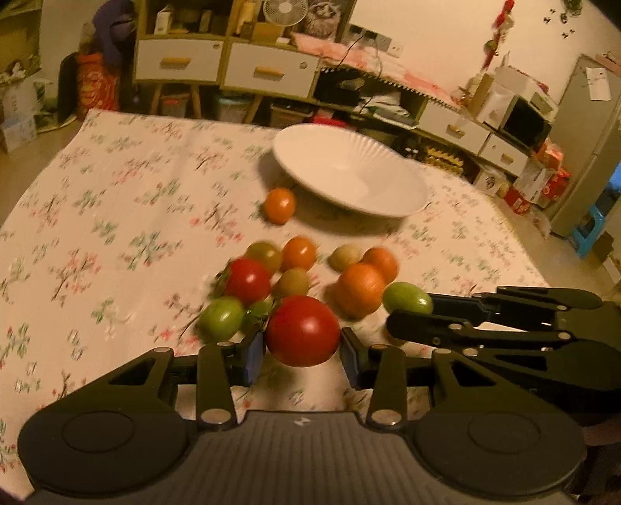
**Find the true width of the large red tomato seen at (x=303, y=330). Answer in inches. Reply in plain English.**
1.4 in

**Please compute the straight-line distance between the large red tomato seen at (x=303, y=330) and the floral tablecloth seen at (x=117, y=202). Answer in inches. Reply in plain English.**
Estimated: 9.7 in.

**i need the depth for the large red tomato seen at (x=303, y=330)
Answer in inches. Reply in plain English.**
Somewhere near 5.2 in.

